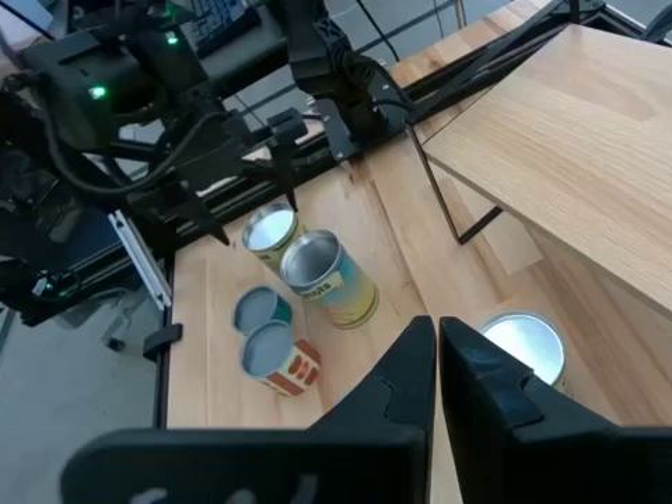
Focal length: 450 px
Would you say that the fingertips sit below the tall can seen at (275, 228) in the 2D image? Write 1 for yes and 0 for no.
1

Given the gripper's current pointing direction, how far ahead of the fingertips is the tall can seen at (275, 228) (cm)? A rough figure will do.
38 centimeters

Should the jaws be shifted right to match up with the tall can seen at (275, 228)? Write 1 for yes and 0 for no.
0

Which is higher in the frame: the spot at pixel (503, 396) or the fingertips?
the fingertips

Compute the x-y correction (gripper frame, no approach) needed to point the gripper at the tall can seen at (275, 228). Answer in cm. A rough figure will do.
left: 14 centimeters / down: 9 centimeters

